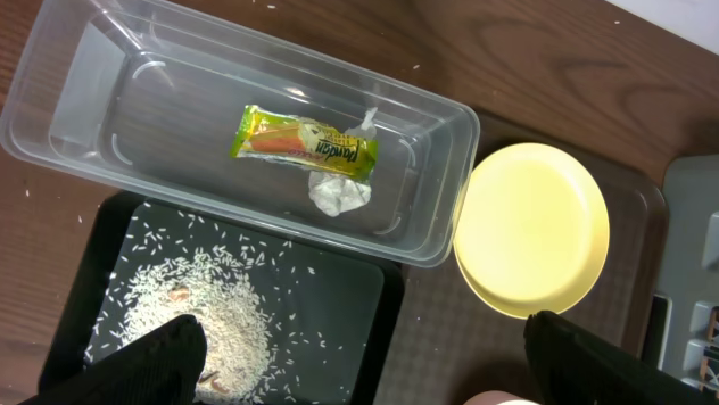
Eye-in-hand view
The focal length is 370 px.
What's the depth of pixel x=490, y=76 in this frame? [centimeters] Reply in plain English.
The camera sees pixel x=490, y=76 at a depth of 41.6 centimeters.

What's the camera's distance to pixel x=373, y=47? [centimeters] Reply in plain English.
From where the picture was taken, pixel x=373, y=47 is about 39.5 centimeters away.

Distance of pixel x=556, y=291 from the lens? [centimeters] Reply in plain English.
The camera sees pixel x=556, y=291 at a depth of 41.0 centimeters.

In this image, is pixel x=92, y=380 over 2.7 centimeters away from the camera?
Yes

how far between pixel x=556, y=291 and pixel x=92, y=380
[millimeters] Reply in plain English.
The real-world distance between pixel x=556, y=291 and pixel x=92, y=380 is approximately 443 millimeters.

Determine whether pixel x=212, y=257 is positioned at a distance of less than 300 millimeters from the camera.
No

